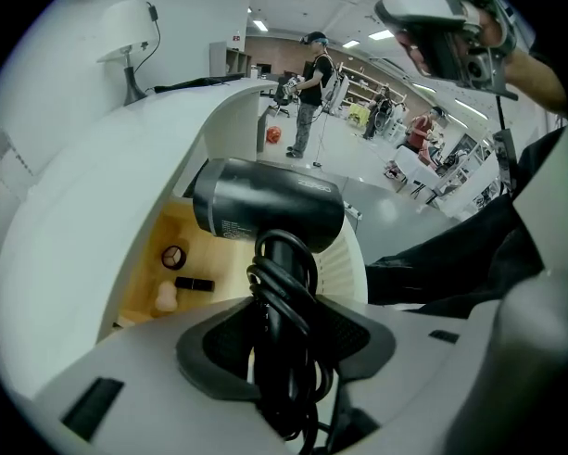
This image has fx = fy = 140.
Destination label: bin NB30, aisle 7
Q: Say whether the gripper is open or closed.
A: The gripper is closed around the handle of an object.
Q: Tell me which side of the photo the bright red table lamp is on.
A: The table lamp is on the left side, but its shade is white, not red.
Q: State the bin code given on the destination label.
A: NB30
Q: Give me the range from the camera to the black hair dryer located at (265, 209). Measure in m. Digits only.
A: 0.108
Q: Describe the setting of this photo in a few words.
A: A large indoor room with people working
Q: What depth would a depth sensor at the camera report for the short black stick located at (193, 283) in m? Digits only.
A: 0.233
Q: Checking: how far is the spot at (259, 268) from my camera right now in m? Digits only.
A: 0.099
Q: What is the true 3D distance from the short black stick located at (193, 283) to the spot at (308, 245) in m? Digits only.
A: 0.246
